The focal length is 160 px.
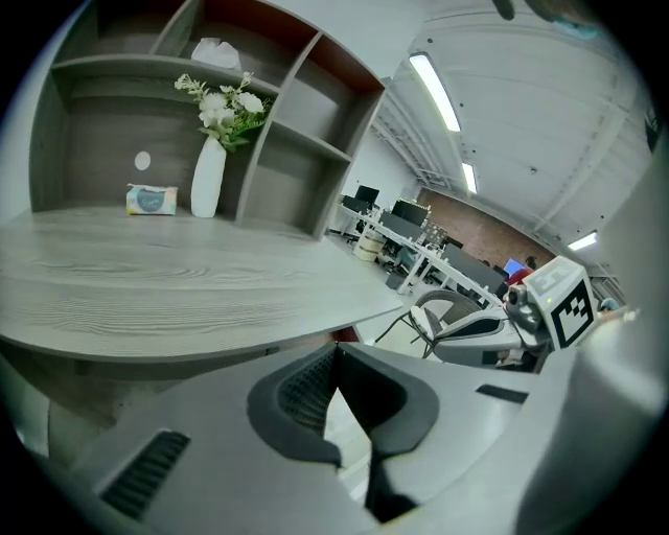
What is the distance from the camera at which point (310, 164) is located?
18.38 inches

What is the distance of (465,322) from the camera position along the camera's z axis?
17.3cm

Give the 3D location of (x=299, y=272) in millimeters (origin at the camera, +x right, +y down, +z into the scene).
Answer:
(-69, 6, 297)

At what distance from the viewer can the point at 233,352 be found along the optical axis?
12.7cm

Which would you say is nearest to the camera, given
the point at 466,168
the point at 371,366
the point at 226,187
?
the point at 371,366

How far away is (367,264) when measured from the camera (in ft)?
9.39

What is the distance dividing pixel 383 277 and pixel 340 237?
1.58 meters

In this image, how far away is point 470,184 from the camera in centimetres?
279.4

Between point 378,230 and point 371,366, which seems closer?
point 371,366

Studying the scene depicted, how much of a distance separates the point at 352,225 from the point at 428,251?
91.11 inches

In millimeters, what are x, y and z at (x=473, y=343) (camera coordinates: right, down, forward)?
(147, 80, 129)

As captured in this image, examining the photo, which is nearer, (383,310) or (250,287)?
(250,287)

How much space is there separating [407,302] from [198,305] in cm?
251.1

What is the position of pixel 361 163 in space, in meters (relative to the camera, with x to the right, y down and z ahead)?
(0.595, -2.487, 3.297)

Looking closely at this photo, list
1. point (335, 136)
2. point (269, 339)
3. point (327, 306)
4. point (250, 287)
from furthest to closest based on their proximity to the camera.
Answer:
point (335, 136), point (327, 306), point (250, 287), point (269, 339)

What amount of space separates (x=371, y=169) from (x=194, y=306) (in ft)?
14.22

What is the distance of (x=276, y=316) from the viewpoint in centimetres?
18.4

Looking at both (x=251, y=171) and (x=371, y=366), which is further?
(x=251, y=171)

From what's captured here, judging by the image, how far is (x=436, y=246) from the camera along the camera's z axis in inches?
85.64

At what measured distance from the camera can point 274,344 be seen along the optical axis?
0.15 metres

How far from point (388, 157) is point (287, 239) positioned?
14.617ft

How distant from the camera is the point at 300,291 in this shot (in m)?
0.25

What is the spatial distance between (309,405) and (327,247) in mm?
454
